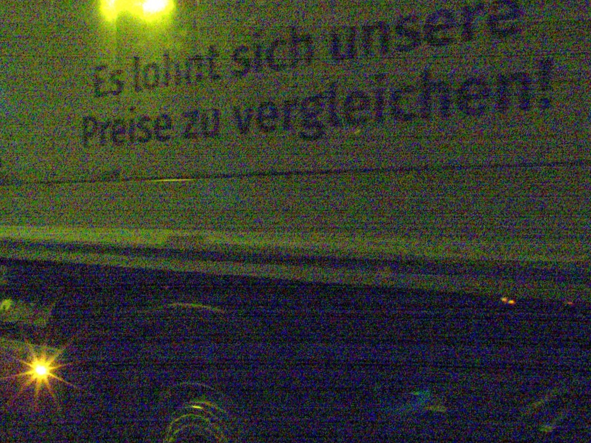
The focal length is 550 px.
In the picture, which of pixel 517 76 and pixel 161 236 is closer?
pixel 517 76

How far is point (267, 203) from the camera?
192 centimetres

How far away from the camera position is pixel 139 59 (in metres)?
2.01

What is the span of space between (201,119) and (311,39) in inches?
19.1

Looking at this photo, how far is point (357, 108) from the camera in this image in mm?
1690

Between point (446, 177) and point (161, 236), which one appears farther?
point (161, 236)

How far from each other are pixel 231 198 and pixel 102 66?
75cm

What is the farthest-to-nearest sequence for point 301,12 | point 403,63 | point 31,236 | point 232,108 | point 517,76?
point 31,236, point 232,108, point 301,12, point 403,63, point 517,76

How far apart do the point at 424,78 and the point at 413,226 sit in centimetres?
39

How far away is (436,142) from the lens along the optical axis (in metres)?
1.54

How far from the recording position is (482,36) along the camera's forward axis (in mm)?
1599

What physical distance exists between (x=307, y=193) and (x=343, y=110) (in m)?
0.28

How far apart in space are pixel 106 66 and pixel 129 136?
33cm

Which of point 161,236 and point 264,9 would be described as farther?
point 161,236

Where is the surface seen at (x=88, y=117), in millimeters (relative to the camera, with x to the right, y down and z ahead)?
(-840, -404, 2151)

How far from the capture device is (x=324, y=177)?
1650 millimetres

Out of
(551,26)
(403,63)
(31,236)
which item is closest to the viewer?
(551,26)

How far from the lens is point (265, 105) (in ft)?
6.30

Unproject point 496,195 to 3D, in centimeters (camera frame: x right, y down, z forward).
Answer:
(50, -6, 144)

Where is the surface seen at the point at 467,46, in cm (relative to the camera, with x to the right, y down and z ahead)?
(46, -45, 151)

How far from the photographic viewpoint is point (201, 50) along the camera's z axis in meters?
1.97

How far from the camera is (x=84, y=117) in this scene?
7.05 feet

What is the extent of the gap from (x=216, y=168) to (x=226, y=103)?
0.23m
